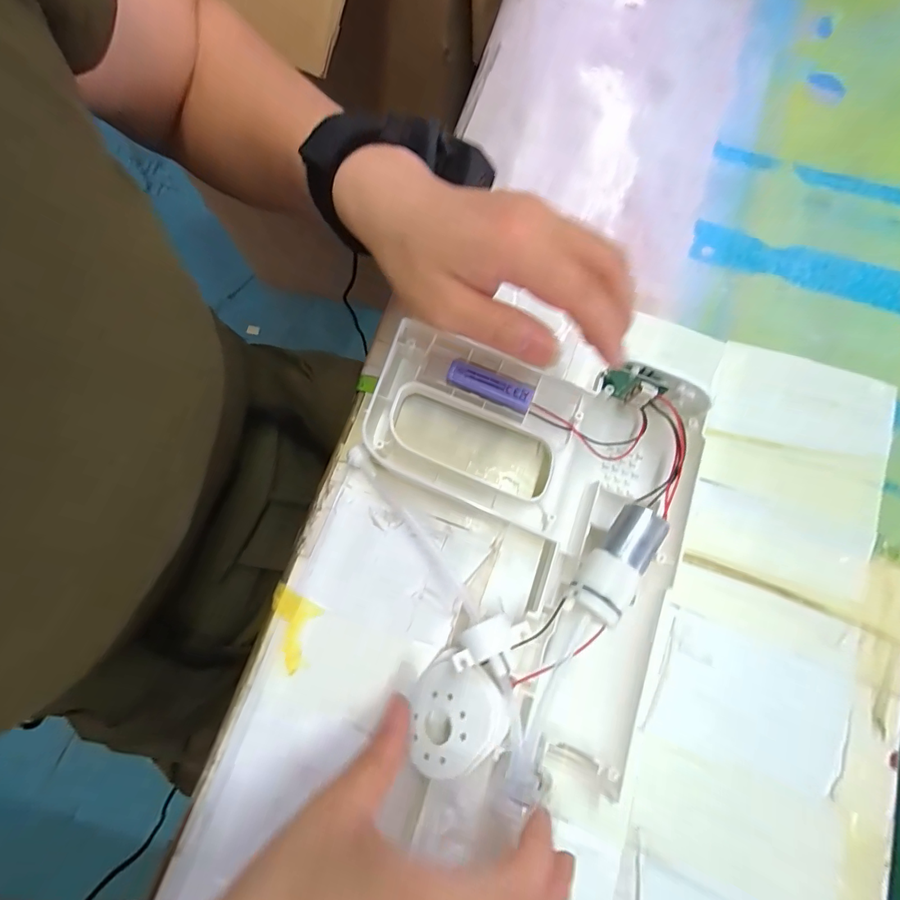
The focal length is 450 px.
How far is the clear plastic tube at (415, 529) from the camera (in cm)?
25.6
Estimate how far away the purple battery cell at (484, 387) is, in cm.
25.6
